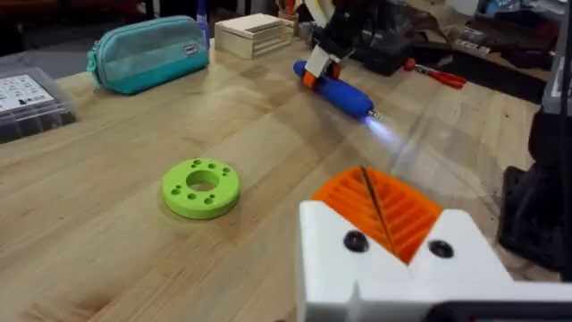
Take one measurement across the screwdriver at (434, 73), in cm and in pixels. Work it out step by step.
True span ≈ 15.6 cm
Opposite edges: (404, 62), (464, 84)
Span in pixels = √((464 − 404)² + (84 − 62)²) = 64 px
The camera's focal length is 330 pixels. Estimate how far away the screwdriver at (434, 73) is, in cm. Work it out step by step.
Distance = focal length × true span ÷ span in pixels = 330 × 15.6 ÷ 64 = 80.4 cm
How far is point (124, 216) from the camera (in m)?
0.35
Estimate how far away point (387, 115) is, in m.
0.64
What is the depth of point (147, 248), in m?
0.32
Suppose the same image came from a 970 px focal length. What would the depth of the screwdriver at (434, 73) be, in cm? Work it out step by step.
Distance = focal length × true span ÷ span in pixels = 970 × 15.6 ÷ 64 = 236.4 cm
